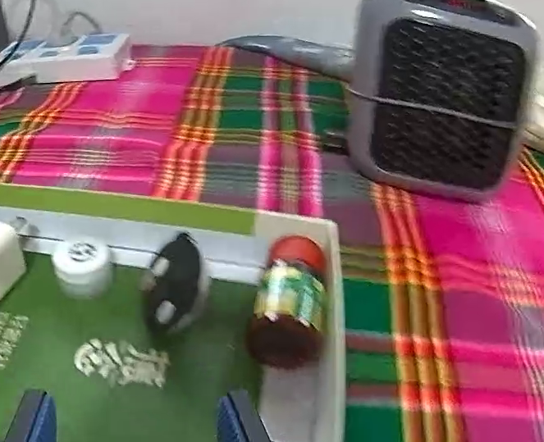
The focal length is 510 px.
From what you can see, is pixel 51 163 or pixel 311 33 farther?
pixel 311 33

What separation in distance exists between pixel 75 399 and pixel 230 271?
0.330ft

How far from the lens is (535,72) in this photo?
27.3 cm

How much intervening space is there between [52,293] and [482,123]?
0.263m

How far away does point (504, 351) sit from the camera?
0.234m

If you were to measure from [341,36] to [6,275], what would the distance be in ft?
1.485

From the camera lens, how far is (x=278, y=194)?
31.7 cm

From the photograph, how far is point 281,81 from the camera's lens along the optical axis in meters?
0.469

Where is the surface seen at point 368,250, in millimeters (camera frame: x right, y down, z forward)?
(55, 16, 283)

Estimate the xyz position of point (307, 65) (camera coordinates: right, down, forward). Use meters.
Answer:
(0.041, -0.156, 0.495)

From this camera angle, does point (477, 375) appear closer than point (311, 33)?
Yes

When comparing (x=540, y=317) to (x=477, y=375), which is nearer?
(x=477, y=375)

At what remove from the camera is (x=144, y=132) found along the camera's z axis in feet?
1.220

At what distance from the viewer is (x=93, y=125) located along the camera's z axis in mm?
374

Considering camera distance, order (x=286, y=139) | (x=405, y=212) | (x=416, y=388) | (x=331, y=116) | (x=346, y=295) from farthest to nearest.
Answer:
1. (x=331, y=116)
2. (x=286, y=139)
3. (x=405, y=212)
4. (x=346, y=295)
5. (x=416, y=388)

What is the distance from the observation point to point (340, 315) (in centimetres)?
19.5

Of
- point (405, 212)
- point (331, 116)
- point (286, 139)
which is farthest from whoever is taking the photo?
point (331, 116)

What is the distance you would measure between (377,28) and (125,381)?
0.763 ft

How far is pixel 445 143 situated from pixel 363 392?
167 millimetres

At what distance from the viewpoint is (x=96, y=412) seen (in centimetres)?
18.1

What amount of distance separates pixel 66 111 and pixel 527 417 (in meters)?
0.392

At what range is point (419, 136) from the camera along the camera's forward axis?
303 millimetres

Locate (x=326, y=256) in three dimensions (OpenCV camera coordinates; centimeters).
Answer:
(2.5, 1.6, 23.3)
